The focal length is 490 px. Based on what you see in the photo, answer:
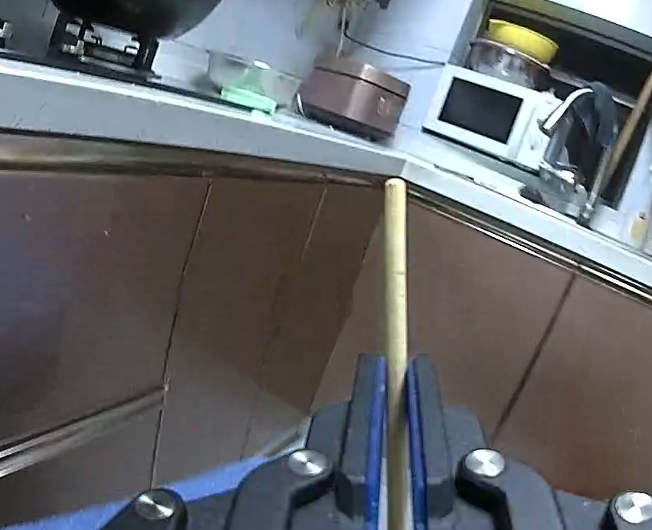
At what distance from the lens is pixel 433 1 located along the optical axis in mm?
1497

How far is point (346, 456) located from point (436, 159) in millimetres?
1566

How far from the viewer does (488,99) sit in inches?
56.71

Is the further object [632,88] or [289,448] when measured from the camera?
[632,88]

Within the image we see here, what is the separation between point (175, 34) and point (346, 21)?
1.039 m

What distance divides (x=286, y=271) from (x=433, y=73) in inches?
41.23

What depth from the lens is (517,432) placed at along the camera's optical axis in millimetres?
1008

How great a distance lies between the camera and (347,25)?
1.568 m

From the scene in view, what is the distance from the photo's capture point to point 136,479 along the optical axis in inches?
26.79

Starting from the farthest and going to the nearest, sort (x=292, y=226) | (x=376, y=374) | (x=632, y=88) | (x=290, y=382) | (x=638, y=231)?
(x=632, y=88) > (x=638, y=231) > (x=290, y=382) > (x=292, y=226) > (x=376, y=374)

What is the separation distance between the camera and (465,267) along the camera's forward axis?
102.9 centimetres

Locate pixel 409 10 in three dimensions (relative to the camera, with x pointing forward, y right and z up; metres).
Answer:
(1.536, 0.273, 0.891)

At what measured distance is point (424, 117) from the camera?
1564 millimetres

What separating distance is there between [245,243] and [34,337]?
33.7 centimetres

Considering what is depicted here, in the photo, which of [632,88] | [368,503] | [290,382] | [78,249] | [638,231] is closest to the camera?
[368,503]

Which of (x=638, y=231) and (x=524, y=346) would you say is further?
(x=638, y=231)

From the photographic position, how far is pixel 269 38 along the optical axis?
1319 millimetres

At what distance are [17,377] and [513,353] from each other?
3.044ft

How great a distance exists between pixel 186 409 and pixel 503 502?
2.429 ft

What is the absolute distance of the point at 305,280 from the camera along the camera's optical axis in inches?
36.12

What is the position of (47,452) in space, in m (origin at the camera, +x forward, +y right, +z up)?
(0.476, -0.331, -0.218)

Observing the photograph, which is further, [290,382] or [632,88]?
[632,88]

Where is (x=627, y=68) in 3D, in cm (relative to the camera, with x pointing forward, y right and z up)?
(136.2, 102.9, 68.3)
